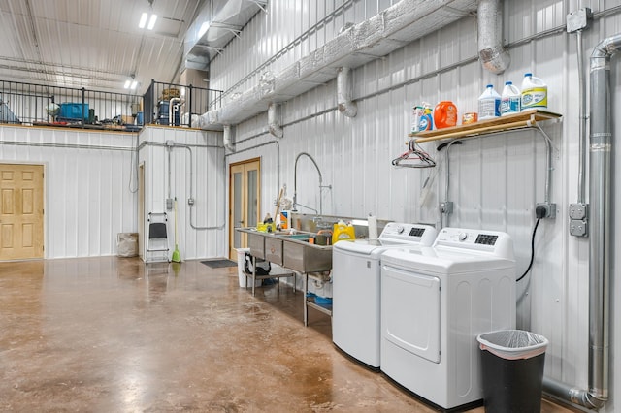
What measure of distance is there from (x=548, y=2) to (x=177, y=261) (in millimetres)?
7587

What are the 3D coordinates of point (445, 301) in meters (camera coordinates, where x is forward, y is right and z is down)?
(2.54, 0.81, 0.57)

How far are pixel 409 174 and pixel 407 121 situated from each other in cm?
50

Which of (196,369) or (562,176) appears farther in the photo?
(196,369)

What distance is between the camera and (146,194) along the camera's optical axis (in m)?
8.52

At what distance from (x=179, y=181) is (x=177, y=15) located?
3.50 metres

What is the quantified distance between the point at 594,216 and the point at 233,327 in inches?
131

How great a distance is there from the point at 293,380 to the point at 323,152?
10.1 ft

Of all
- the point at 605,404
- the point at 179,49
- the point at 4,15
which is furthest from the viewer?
the point at 179,49

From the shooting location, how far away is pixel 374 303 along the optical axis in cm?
318

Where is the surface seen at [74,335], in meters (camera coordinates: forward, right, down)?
(4.07, -2.27, 1.25)

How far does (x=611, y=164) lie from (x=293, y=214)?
13.7 ft

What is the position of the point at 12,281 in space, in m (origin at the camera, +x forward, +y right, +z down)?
(6.59, -4.64, 1.17)

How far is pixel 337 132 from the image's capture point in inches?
203

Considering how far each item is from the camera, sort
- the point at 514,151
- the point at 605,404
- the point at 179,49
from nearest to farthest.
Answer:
the point at 605,404 < the point at 514,151 < the point at 179,49

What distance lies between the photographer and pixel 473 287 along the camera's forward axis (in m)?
2.64

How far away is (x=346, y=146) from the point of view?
4.97 meters

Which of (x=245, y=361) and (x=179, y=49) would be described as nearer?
(x=245, y=361)

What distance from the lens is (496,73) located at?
3148mm

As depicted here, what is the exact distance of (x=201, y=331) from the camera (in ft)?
13.9

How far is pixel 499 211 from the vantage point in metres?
3.16

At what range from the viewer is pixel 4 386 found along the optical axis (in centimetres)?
298

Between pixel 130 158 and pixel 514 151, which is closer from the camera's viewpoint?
pixel 514 151
